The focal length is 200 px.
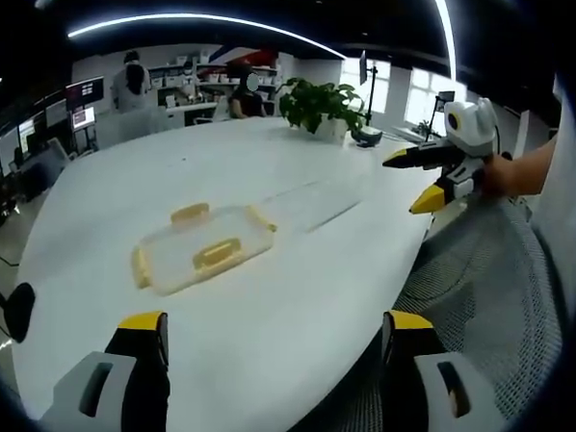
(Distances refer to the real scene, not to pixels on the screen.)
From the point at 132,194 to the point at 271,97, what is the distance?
5989mm

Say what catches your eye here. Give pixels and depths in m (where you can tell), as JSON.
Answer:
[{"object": "green leafy plant", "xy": [319, 106], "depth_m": 0.731}, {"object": "big white table", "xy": [300, 303], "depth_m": 0.202}, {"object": "clear plastic food container", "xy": [201, 247]}]

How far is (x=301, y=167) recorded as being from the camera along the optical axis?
0.527m

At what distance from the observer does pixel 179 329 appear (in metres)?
0.155

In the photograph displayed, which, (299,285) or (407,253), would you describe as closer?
(299,285)

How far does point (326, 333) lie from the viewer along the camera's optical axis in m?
0.174

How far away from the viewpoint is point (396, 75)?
3874 millimetres

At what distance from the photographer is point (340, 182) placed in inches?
18.87

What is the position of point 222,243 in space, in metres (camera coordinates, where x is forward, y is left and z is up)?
(0.217, 0.072, -0.031)

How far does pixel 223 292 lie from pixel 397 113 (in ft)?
18.714

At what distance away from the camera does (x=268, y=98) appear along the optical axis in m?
5.188

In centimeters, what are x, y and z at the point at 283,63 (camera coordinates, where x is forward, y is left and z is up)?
(512.3, 11.1, 479.1)

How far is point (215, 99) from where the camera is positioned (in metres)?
4.165

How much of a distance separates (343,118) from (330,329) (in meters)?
0.819

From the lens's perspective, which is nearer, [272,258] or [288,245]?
[272,258]

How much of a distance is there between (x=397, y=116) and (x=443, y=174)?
5.478 meters

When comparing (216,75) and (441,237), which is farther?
(216,75)

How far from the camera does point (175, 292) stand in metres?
0.189
